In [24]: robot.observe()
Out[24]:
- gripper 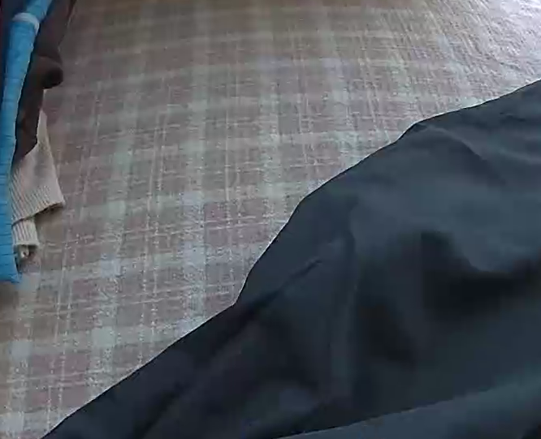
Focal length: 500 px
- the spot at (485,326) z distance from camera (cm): 20.3
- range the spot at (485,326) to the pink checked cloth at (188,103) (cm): 22.7
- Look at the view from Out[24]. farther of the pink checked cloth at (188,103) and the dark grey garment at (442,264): pink checked cloth
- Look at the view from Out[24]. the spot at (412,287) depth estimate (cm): 20.6
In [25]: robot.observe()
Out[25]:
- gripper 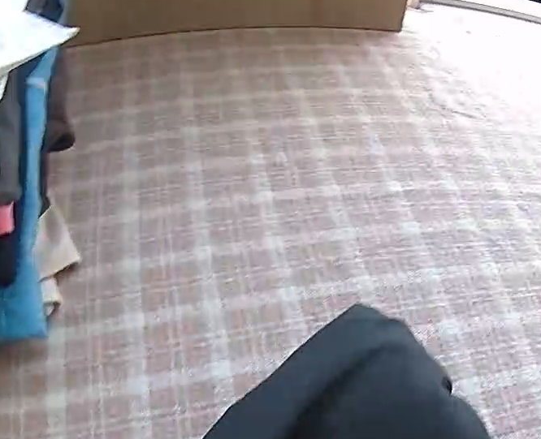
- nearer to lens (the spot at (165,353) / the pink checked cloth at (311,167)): spot at (165,353)
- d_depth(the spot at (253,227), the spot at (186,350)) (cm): 5.8
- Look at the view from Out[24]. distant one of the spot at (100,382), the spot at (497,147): spot at (497,147)
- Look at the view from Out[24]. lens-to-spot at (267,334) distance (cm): 19.8
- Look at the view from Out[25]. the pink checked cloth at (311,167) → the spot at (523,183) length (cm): 17.5
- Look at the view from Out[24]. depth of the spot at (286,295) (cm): 20.2
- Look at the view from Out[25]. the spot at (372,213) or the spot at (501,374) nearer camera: spot at (501,374)
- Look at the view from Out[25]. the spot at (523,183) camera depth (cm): 37.0
